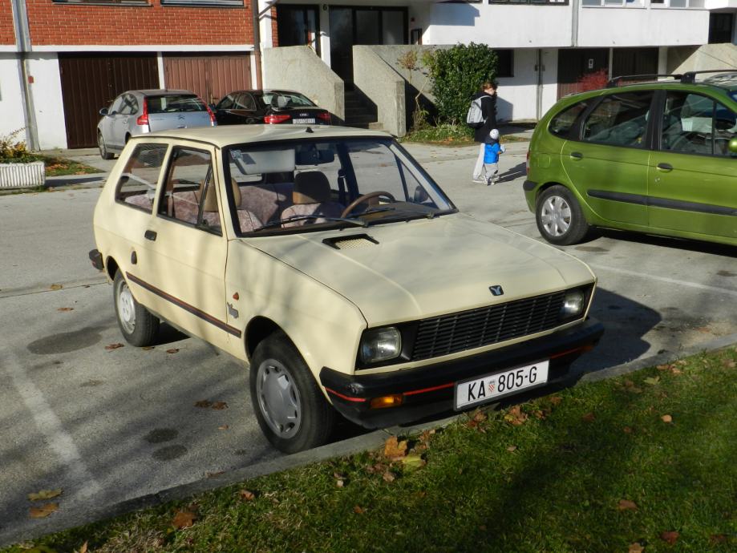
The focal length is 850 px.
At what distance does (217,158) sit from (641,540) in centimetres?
312

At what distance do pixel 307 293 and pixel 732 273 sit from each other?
18.3 ft

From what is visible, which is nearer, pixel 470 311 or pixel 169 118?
pixel 470 311

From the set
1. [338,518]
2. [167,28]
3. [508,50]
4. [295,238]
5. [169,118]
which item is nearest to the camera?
[338,518]

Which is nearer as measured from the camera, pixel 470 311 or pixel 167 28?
pixel 470 311

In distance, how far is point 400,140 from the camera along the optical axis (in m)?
24.0

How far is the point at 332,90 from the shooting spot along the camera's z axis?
23922 millimetres

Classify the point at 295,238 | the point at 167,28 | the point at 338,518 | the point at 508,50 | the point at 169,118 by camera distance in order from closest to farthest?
the point at 338,518, the point at 295,238, the point at 169,118, the point at 167,28, the point at 508,50

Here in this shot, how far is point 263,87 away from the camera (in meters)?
26.5

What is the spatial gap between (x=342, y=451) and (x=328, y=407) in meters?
0.26

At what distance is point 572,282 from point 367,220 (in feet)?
4.21

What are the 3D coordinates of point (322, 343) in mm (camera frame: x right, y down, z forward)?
(-218, 319, 4062)

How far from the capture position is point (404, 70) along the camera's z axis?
25.3 m

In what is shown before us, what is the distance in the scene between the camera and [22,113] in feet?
75.2

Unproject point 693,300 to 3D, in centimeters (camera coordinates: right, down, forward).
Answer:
(281, 21, 737)

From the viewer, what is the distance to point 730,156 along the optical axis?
26.3 feet

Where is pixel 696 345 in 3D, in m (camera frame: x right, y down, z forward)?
(2.30, 0.48, 5.97)

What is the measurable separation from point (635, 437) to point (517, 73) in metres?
28.5

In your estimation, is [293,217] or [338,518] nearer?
[338,518]

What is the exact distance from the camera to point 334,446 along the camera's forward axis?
4.37 meters

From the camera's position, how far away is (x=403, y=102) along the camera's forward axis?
24031mm

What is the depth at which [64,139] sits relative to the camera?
931 inches

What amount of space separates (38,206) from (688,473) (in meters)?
12.2
